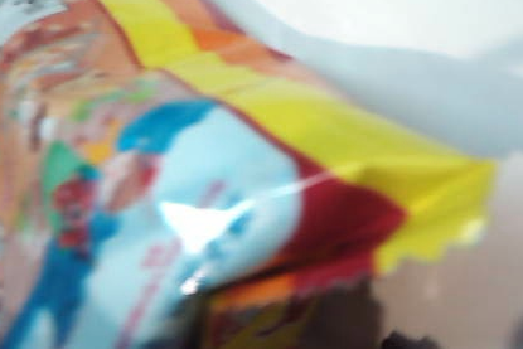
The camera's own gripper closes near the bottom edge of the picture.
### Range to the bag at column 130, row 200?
7.1 cm

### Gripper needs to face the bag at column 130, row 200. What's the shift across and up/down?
left 0.1 cm / up 3.6 cm

